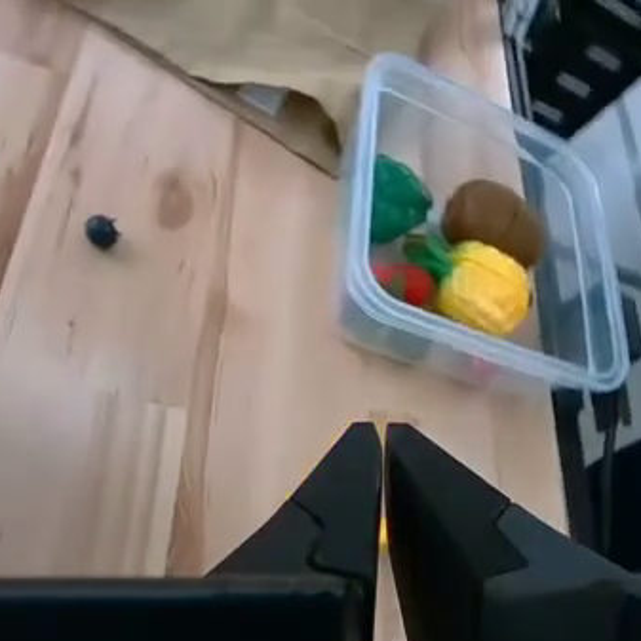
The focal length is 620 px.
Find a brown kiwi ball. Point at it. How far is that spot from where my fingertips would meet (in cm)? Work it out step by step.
Where the fingertips would meet: at (391, 455), depth ≈ 11.0 cm
Brown kiwi ball: at (489, 217), depth ≈ 36.8 cm
Ahead = object depth − fingertip depth = 36.8 − 11.0 = 25.8 cm
Right of the fingertips ≈ 8.2 cm
Down from the fingertips ≈ -9.7 cm
Straight-line distance = √(ahead² + right² + down²) = √(25.8² + 8.2² + (-9.7)²) = 28.8 cm
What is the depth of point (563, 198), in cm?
40.4
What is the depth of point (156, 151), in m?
0.33
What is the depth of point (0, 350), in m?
0.25
